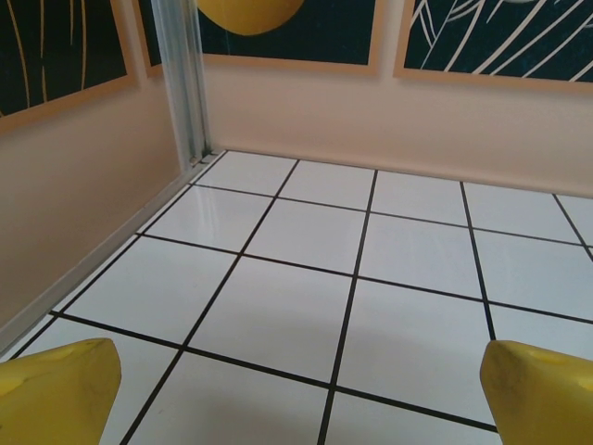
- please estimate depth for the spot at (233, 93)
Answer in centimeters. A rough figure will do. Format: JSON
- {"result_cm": 50}
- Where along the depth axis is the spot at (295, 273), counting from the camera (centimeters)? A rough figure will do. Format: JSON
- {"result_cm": 30}
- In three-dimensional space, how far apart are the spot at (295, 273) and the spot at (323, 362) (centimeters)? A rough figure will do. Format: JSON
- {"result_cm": 8}
